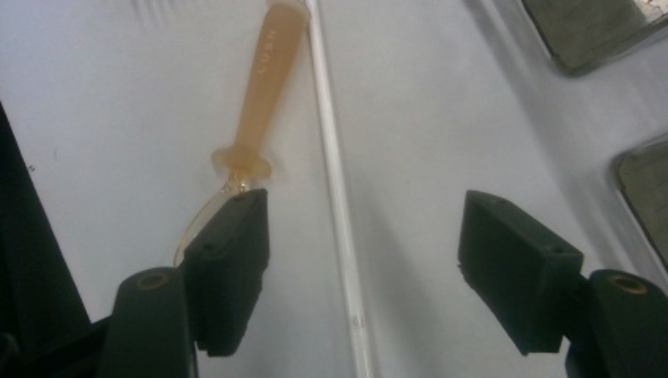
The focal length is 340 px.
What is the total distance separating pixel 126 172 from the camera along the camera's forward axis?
157 mm

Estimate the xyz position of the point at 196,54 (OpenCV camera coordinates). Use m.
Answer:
(-0.066, -0.064, 0.163)

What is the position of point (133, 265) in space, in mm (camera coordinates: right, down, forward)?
(-90, 34, 153)

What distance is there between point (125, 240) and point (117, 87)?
0.07 m

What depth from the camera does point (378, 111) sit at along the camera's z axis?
0.16 meters

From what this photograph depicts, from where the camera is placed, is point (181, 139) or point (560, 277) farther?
point (181, 139)

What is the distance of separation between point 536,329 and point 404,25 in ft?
0.47

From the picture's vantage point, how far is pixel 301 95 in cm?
16.1

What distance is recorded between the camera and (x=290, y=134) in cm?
15.9

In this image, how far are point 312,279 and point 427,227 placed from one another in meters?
0.06

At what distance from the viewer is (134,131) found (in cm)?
15.9

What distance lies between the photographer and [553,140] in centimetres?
15.9

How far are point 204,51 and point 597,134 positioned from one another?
19.1cm

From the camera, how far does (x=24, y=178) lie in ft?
0.51

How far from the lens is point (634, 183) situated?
5.89 inches

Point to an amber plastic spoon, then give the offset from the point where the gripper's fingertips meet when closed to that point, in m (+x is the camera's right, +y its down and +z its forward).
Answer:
(263, 87), offset (-0.039, -0.050, 0.035)
